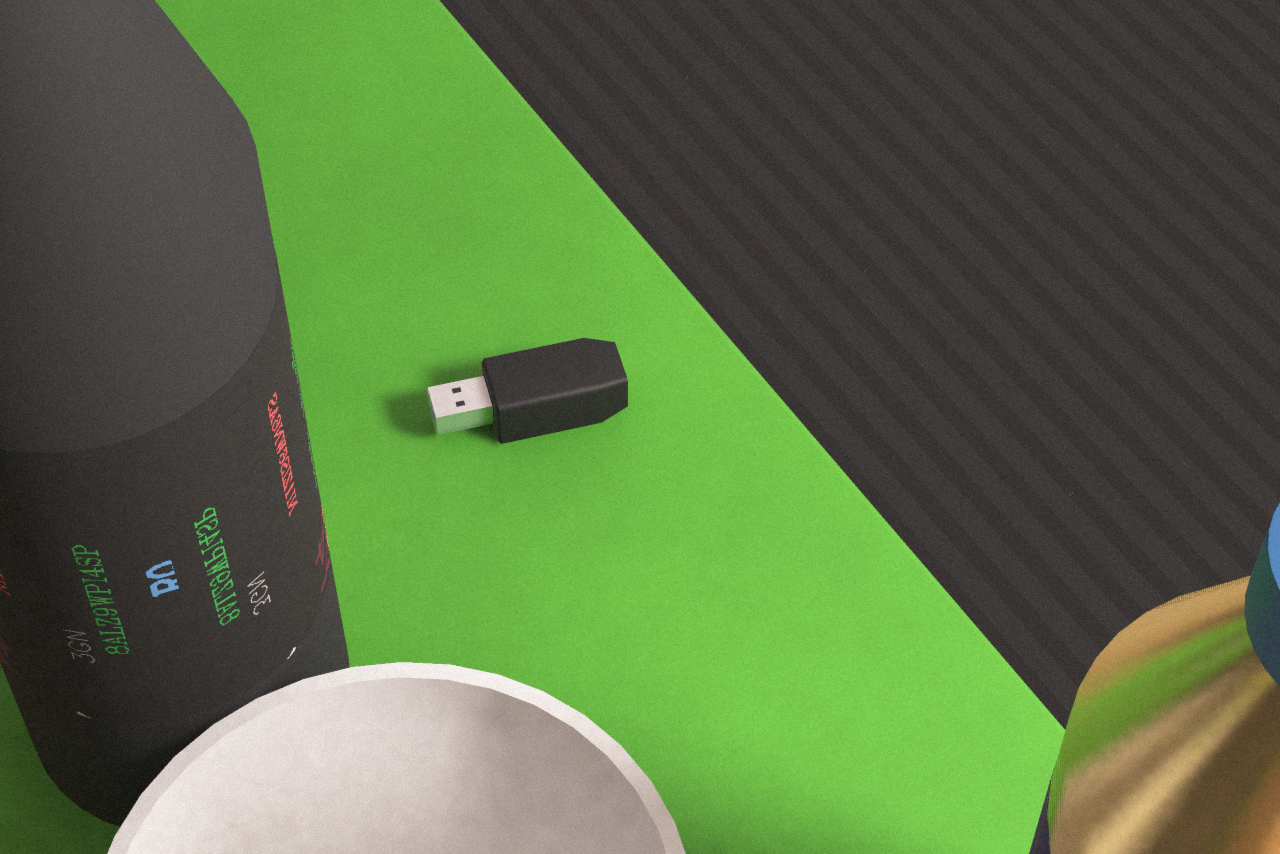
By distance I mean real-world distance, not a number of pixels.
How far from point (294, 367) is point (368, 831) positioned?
3.65 inches

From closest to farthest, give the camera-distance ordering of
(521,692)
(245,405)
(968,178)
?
1. (245,405)
2. (521,692)
3. (968,178)

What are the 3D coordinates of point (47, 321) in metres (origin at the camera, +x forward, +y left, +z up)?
(0.312, 0.079, 0.014)

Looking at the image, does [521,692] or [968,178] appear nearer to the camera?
[521,692]

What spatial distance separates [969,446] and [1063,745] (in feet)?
3.68

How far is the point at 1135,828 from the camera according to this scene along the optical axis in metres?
0.29

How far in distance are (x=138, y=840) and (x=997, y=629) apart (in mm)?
1001

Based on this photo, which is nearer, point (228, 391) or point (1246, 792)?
point (1246, 792)

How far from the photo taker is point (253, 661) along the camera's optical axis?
15.36 inches

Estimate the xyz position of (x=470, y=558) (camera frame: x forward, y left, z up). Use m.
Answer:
(0.460, 0.033, -0.026)

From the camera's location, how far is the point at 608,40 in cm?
163.6

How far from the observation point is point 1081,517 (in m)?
1.39

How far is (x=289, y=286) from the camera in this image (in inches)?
19.77

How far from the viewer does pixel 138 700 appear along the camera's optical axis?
0.39m

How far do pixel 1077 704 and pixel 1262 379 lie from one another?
46.98 inches

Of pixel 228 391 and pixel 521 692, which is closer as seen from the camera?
pixel 228 391

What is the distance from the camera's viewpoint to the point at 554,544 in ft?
1.51

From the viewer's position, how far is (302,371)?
1.601 feet

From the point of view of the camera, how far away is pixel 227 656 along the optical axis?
1.260 feet

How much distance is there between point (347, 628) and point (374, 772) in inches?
1.77

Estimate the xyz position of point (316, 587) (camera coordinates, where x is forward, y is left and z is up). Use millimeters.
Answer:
(400, 55, -27)

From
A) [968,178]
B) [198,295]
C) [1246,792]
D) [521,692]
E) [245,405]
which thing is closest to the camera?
[1246,792]

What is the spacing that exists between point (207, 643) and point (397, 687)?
38 millimetres
